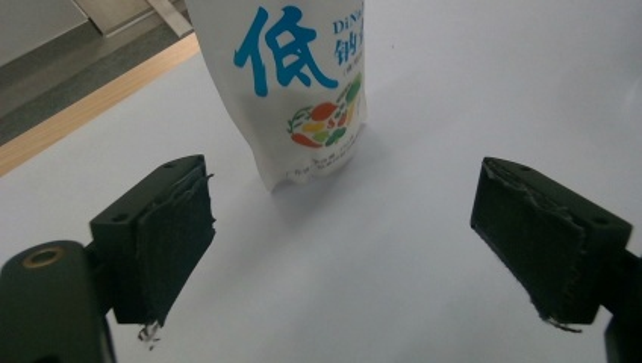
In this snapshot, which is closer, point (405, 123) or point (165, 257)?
point (165, 257)

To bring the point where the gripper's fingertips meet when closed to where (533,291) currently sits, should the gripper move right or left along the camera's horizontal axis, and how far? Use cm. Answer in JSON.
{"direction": "right", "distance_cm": 4.3}

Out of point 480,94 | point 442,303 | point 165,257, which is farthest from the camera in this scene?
point 480,94

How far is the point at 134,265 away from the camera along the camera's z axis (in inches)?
2.67

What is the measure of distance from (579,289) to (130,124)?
0.31 m

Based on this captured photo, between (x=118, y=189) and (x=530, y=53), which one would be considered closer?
(x=118, y=189)

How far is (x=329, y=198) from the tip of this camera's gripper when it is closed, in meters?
0.12

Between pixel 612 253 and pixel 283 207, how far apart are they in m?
0.18

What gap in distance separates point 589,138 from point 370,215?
17.2 centimetres

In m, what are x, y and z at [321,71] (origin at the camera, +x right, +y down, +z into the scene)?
(0.000, -0.052, 0.155)

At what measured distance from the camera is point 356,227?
22.0 centimetres

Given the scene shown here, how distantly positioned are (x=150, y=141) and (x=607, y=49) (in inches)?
15.26

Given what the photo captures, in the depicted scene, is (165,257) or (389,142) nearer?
(165,257)

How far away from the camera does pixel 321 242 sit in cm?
21.7

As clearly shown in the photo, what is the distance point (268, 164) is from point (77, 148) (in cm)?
18.1

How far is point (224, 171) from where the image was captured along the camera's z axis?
248mm

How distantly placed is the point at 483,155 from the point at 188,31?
1.37 meters

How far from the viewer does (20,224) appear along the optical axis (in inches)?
9.41

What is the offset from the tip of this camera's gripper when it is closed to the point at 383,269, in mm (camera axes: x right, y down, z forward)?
(29, 53, 94)

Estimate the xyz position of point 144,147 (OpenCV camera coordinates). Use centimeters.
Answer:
(-14.2, -2.8, 26.4)

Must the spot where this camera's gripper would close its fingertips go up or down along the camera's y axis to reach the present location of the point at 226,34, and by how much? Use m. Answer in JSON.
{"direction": "up", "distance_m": 0.061}

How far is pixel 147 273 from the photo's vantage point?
70 mm

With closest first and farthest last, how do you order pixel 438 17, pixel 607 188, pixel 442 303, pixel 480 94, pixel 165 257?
pixel 165 257, pixel 442 303, pixel 607 188, pixel 480 94, pixel 438 17

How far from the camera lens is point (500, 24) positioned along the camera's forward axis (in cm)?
29.6

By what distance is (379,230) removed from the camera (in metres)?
0.22

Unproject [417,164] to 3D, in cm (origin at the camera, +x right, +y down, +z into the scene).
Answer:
(7.0, -1.3, 23.9)

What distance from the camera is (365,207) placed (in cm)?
22.6
